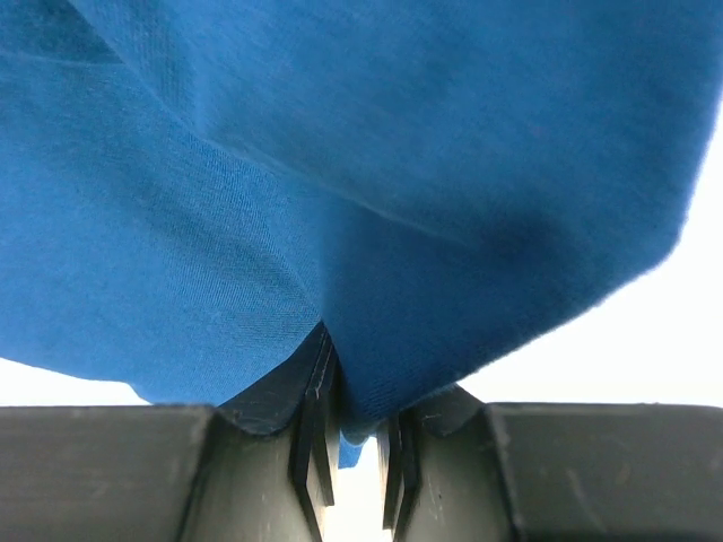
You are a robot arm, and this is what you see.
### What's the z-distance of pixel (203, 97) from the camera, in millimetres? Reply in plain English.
Looking through the camera, pixel (203, 97) is about 115mm away.

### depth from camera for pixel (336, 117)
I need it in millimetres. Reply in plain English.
The depth of pixel (336, 117) is 104mm.

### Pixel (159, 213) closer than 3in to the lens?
no

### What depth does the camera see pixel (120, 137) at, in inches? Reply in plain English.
The range from the camera to pixel (120, 137) is 5.1in.

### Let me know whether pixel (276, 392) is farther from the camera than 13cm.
no

